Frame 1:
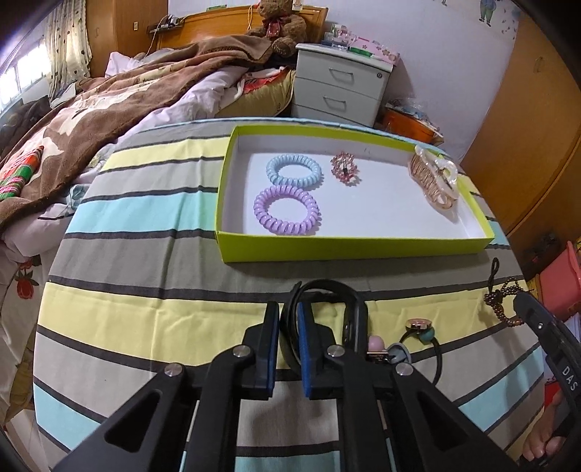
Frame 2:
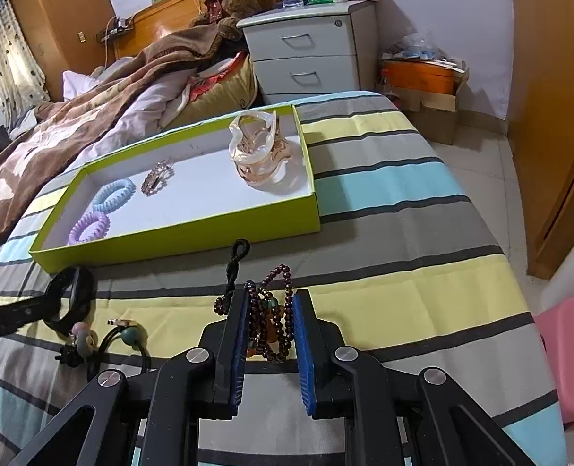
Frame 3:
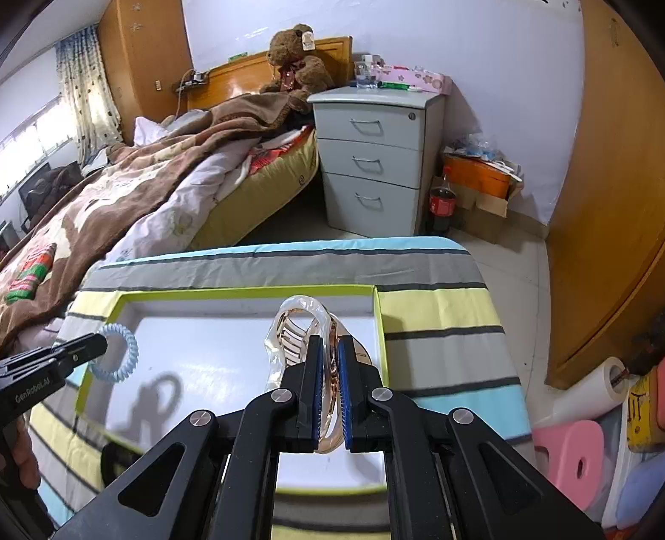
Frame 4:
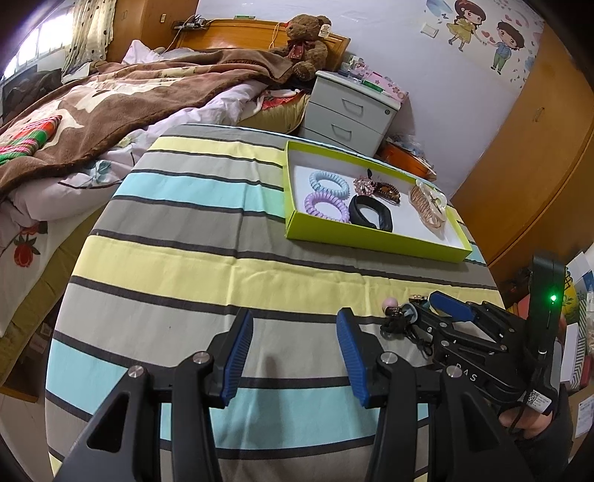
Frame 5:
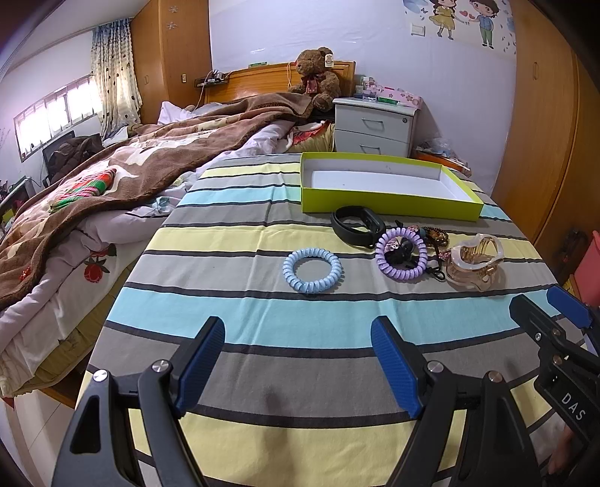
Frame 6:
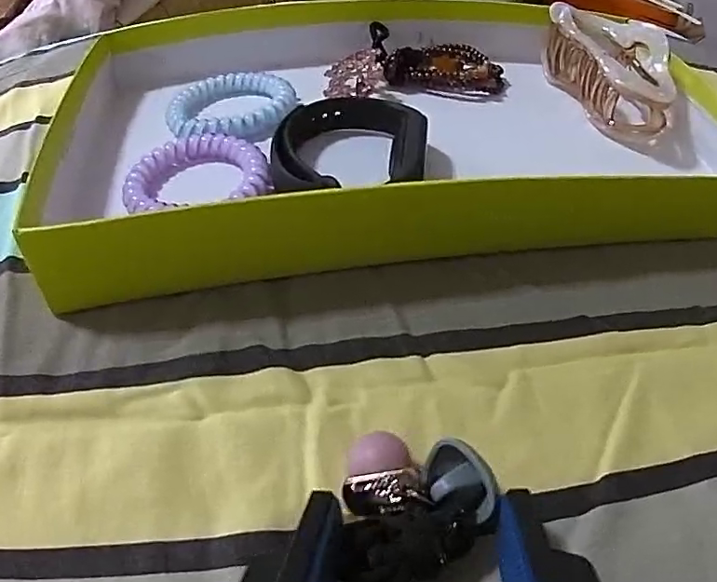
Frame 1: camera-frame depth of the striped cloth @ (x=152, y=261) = 14.9cm.
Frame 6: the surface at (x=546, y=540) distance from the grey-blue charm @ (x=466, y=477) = 3.0cm.
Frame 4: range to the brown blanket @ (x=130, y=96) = 41.5cm.
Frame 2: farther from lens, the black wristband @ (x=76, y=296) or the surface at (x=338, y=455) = The black wristband @ (x=76, y=296).
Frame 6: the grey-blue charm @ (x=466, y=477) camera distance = 11.8cm.
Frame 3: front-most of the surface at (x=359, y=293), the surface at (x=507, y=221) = The surface at (x=359, y=293).
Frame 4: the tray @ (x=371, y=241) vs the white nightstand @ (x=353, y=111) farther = The white nightstand.
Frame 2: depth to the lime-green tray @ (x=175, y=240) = 19.4cm.
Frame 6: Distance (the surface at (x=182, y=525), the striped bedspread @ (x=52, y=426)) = 4.8cm.
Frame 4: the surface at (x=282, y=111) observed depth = 83.1cm.
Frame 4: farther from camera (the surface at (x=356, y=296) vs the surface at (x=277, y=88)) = The surface at (x=277, y=88).
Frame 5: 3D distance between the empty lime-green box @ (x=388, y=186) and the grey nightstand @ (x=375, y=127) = 80.5cm.
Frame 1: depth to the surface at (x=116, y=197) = 18.2cm.
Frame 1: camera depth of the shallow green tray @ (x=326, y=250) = 15.0cm.
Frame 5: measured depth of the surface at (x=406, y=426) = 10.7cm.
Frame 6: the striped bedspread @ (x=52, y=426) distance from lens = 13.6cm.
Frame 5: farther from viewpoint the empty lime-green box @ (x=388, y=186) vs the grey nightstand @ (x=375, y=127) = The grey nightstand.
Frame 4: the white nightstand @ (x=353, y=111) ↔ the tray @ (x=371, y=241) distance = 89.9cm.
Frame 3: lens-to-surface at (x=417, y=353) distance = 19.5cm.
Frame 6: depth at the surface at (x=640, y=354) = 15.7cm.
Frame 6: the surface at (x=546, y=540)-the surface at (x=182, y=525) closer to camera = The surface at (x=546, y=540).
